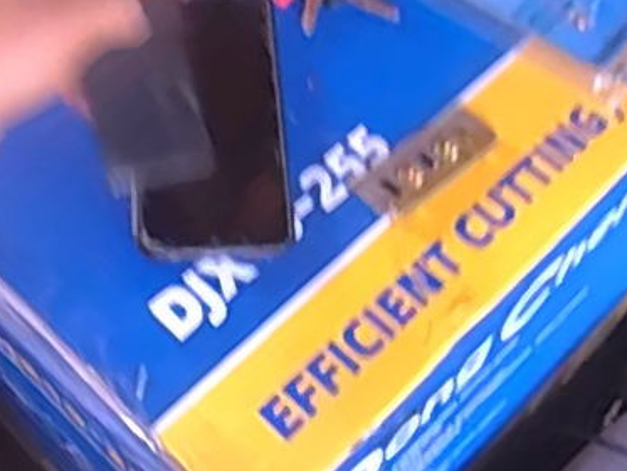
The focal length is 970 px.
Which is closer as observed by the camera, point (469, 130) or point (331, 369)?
point (331, 369)

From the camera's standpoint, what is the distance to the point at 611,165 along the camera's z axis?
513mm

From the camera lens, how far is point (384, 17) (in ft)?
1.82

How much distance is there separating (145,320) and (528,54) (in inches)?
10.25

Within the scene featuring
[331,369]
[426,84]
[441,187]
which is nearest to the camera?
[331,369]

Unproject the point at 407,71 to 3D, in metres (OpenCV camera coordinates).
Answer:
(0.051, -0.091, 0.544)

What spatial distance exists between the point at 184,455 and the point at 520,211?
206 millimetres

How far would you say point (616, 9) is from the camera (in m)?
0.56

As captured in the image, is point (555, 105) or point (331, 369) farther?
point (555, 105)

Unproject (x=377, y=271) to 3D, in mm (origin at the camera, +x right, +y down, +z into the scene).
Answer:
(30, 17, 466)

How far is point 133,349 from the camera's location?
433 millimetres

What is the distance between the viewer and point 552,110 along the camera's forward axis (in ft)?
1.73

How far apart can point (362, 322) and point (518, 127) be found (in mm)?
144

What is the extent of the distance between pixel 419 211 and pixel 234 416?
0.449ft

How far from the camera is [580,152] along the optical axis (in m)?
0.52

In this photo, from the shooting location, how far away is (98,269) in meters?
0.46

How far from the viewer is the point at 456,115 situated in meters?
0.52

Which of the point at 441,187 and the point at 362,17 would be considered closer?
the point at 441,187

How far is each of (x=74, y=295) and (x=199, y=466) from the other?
0.10m

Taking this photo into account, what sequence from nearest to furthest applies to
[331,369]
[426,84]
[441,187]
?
[331,369] < [441,187] < [426,84]

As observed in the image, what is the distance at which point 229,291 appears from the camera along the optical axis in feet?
1.49

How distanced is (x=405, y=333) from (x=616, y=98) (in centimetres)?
18.4

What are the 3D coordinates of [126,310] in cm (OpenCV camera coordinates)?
(-8.7, 3.5, 44.4)
